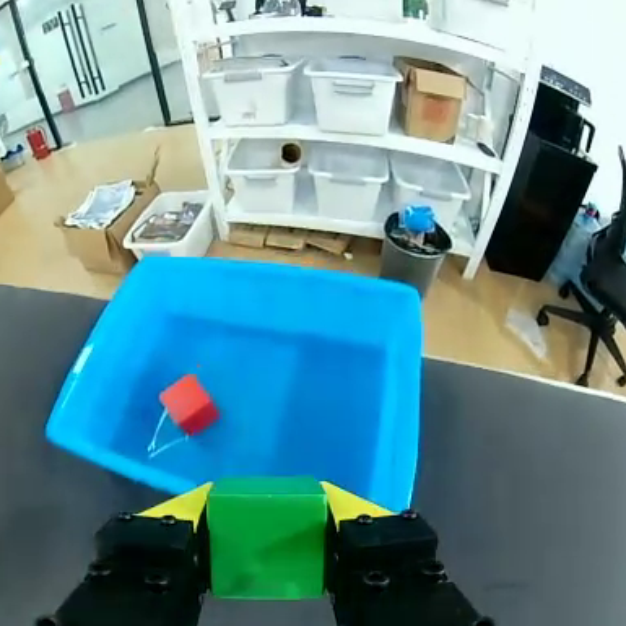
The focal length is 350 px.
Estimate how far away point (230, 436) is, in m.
0.25
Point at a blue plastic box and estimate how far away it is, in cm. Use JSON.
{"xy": [303, 353], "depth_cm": 28.1}
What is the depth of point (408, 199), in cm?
109.9
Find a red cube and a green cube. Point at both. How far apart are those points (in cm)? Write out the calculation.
Red cube: at (187, 402), depth ≈ 23.2 cm
Green cube: at (265, 521), depth ≈ 8.9 cm
Difference in the image plane ≈ 6.3 cm
Depth difference = 23.2 − 8.9 = 14.3 cm
Total distance = √(difference in the image plane² + depth difference²) = √(6.3² + 14.3²) = 15.6 cm
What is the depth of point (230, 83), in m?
0.83
